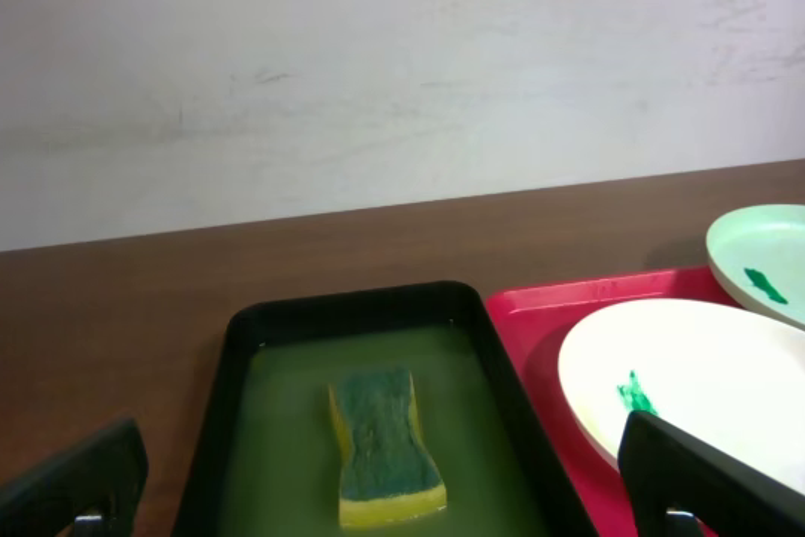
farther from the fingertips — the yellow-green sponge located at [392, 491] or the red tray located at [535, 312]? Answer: The red tray
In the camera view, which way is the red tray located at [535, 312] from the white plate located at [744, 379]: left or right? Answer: Left
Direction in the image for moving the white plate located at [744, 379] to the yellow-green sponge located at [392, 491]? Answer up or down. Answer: Down
